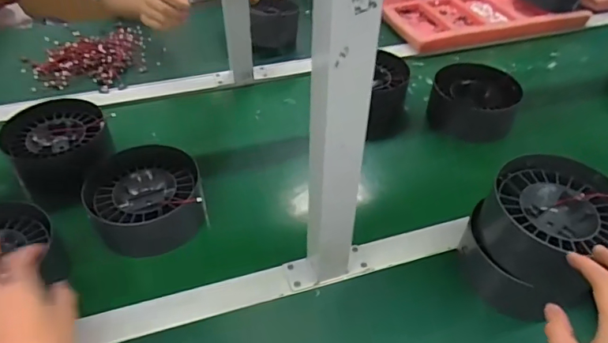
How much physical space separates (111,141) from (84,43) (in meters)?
0.31

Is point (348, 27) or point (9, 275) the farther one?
point (9, 275)

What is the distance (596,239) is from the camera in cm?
46.2

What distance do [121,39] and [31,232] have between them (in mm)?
533

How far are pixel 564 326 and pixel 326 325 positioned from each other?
9.25 inches

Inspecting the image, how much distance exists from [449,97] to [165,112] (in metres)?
0.50

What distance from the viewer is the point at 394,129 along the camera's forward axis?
775 millimetres

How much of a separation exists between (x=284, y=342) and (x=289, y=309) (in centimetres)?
3.7

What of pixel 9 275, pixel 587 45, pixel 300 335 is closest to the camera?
pixel 9 275

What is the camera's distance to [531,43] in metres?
0.97

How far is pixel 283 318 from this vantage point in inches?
19.95

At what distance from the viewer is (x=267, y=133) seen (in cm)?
77.3

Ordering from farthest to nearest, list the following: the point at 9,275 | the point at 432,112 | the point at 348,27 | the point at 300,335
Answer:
1. the point at 432,112
2. the point at 300,335
3. the point at 9,275
4. the point at 348,27

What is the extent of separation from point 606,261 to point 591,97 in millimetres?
713

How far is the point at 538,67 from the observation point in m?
0.96

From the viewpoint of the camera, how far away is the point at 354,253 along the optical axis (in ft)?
1.88

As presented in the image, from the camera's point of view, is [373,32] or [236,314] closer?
[373,32]

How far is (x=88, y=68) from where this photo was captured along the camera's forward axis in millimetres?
887

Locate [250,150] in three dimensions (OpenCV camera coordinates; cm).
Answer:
(-8.7, -3.4, 75.5)

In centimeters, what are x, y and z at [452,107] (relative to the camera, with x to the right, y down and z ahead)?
(23.4, -10.0, 72.9)

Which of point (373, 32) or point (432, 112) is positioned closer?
point (373, 32)

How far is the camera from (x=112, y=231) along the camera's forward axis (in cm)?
58.6

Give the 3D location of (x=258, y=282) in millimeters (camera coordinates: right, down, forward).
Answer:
(-53, 129, 539)
